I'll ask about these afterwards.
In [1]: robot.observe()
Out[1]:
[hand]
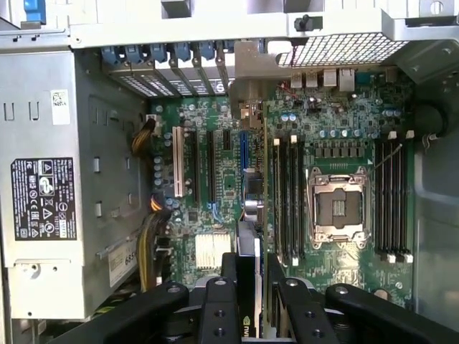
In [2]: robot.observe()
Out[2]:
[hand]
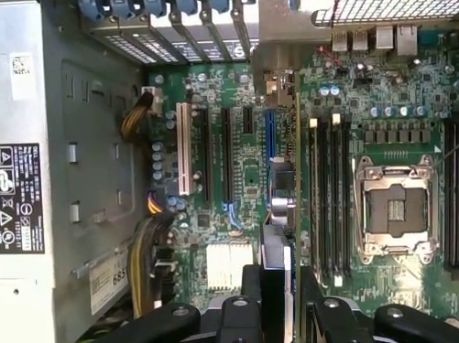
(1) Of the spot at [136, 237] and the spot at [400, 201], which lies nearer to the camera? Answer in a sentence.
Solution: That would be the spot at [136, 237].
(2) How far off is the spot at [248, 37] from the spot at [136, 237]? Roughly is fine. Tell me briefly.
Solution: roughly 7 inches
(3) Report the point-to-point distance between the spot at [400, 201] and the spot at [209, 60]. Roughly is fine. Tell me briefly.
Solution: Just about 9 inches.
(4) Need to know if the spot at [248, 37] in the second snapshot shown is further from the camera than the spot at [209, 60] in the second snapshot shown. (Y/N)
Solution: N
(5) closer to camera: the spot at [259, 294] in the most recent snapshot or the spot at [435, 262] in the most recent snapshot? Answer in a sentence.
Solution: Pretty sure it's the spot at [259, 294] in the most recent snapshot.
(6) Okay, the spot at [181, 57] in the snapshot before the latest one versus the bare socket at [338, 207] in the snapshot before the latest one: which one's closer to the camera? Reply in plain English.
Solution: Closer: the spot at [181, 57] in the snapshot before the latest one
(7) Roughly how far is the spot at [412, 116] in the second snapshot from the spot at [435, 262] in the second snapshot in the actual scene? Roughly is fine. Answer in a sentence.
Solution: I get 5 inches.
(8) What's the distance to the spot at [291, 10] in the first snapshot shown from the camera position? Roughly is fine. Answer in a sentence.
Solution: The depth is 14 inches.
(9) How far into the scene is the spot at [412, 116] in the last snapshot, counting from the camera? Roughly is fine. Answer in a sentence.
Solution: The spot at [412, 116] in the last snapshot sits about 13 inches away.
